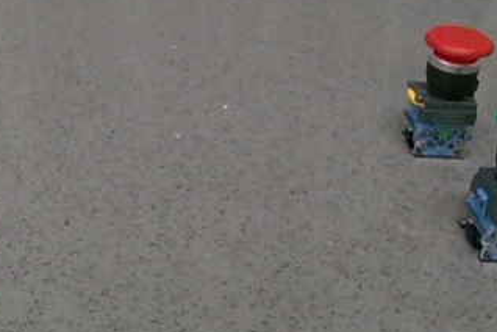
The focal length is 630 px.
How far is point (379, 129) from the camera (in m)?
0.414
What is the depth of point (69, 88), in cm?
46.0
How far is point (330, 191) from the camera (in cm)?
35.7
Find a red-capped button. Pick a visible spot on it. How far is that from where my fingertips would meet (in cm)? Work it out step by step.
Where the fingertips would meet: pixel (230, 231), depth ≈ 10.2 cm
Red-capped button: pixel (460, 44), depth ≈ 35.2 cm
Forward = object depth - fingertip depth = 35.2 - 10.2 = 25.0 cm
Right of the fingertips ≈ 15.2 cm
Down from the fingertips ≈ -5.3 cm
Distance = √(forward² + right² + down²) = √(25.0² + 15.2² + (-5.3)²) = 29.7 cm
